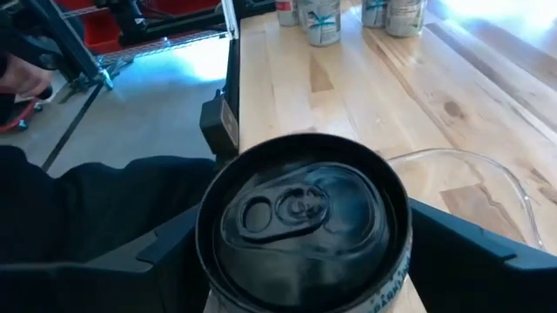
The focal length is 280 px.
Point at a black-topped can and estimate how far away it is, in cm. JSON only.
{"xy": [305, 231], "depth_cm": 7.6}
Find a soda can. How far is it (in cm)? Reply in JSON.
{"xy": [318, 25], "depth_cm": 45.1}
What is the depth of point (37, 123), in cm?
234.0
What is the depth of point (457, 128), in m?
0.297
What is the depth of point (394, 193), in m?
0.083
